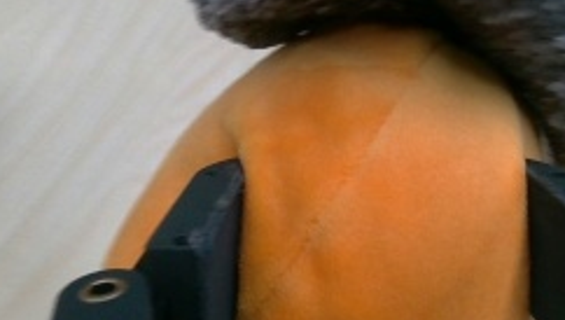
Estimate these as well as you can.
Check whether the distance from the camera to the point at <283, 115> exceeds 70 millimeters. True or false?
True

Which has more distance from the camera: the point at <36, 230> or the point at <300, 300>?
I'd go with the point at <36, 230>.

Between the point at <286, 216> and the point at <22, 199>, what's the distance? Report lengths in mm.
About 212 millimeters apart.

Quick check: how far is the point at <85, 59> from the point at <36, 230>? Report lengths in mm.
123 millimeters

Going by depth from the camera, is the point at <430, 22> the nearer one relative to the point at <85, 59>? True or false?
True

